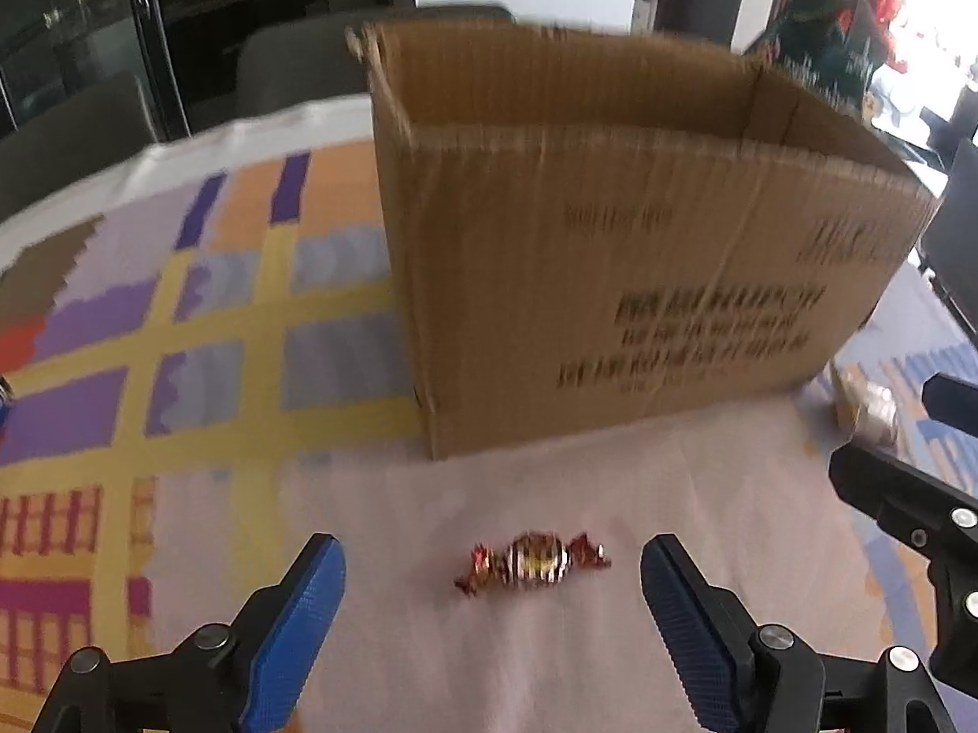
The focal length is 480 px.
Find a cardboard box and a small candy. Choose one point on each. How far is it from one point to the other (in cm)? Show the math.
Cardboard box: pixel (623, 228), depth ≈ 12.3 cm
Small candy: pixel (535, 559), depth ≈ 18.1 cm
Offset in the image plane ≈ 10.9 cm
Depth offset = 18.1 - 12.3 = 5.8 cm
Distance = sqrt(offset in the image plane^2 + depth offset^2) = sqrt(10.9^2 + 5.8^2) = 12.3 cm
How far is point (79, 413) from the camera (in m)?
0.225
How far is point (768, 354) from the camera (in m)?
0.205
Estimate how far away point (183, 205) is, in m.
0.354
